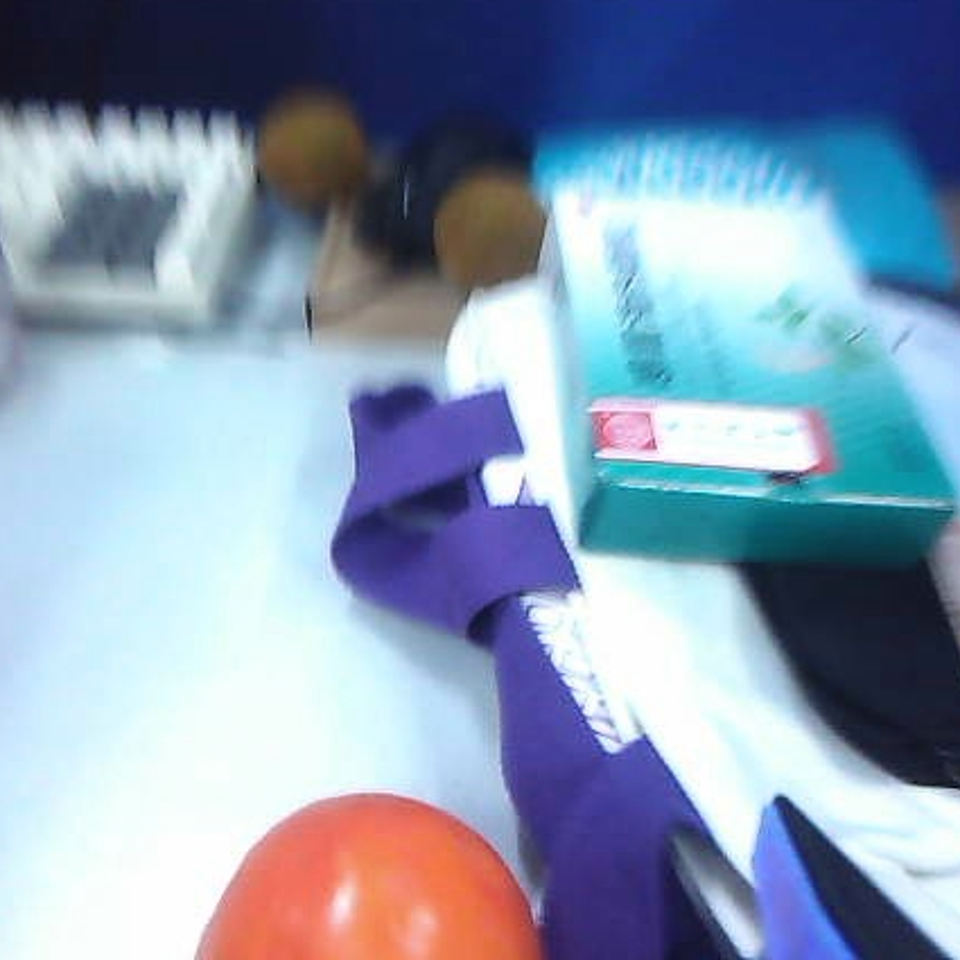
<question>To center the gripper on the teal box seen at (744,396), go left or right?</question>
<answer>right</answer>
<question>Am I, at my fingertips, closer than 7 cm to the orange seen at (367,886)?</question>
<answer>no</answer>
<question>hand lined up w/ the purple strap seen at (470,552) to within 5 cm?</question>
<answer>no</answer>
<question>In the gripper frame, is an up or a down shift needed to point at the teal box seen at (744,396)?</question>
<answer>down</answer>
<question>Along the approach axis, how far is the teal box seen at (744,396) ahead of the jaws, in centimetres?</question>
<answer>21.2</answer>
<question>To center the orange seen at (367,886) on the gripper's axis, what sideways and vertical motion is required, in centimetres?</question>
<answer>left by 1.2 and down by 11.4</answer>
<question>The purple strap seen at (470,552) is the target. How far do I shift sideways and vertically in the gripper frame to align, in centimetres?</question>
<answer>right by 0.8 and down by 11.8</answer>
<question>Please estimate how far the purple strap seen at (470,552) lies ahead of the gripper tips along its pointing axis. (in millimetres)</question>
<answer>183</answer>
